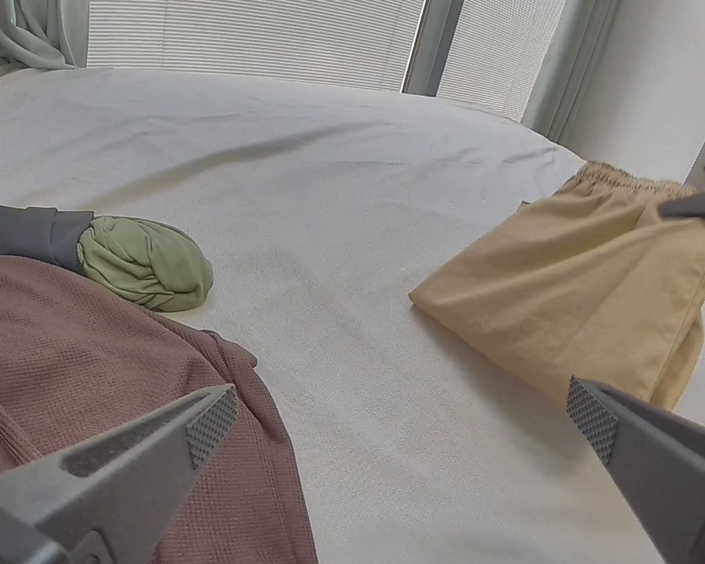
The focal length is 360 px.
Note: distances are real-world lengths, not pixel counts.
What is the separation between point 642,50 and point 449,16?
1.21 m

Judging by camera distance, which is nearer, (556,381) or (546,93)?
(556,381)

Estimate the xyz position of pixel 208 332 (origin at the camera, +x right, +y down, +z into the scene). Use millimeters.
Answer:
(-119, 44, 294)

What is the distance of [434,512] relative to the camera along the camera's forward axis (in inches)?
8.80

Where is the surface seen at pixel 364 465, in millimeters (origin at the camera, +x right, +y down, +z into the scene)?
(6, 130, 244)

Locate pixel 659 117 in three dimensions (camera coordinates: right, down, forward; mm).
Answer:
(1633, -807, 1337)

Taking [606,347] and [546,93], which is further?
[546,93]

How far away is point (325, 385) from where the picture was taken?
288 mm

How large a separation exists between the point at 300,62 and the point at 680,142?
1932mm

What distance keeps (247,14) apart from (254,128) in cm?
70.9

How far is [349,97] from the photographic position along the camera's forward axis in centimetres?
104.8

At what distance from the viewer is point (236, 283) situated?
347 millimetres

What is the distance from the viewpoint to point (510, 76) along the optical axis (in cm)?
149.5

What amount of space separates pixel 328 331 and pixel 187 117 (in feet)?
1.82

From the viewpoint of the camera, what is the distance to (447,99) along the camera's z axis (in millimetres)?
1395

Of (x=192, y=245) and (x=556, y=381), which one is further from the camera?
(x=192, y=245)

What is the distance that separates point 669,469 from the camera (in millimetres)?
50

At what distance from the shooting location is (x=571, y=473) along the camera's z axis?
0.25 m

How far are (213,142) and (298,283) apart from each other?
0.35m

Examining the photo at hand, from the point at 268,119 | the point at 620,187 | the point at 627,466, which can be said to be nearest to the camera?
the point at 627,466

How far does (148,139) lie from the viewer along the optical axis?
521 millimetres

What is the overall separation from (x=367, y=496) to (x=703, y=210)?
34.3 centimetres

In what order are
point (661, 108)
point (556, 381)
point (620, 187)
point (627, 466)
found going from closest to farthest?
point (627, 466) → point (556, 381) → point (620, 187) → point (661, 108)
